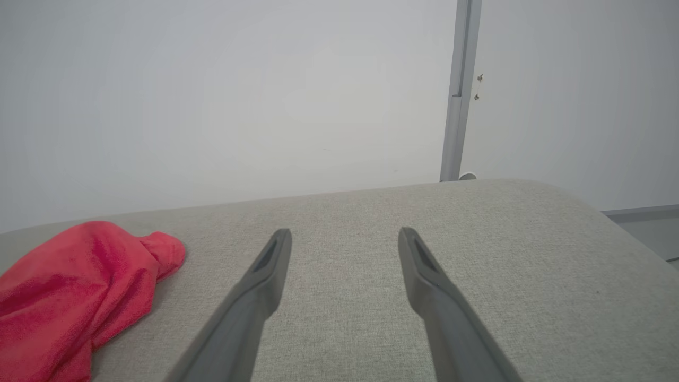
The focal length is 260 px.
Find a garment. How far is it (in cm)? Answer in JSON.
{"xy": [80, 281], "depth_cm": 21.0}
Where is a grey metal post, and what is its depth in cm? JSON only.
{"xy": [459, 90], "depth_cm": 56.5}
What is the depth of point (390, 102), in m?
0.54
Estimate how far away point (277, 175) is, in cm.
60.0
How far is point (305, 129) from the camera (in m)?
0.55
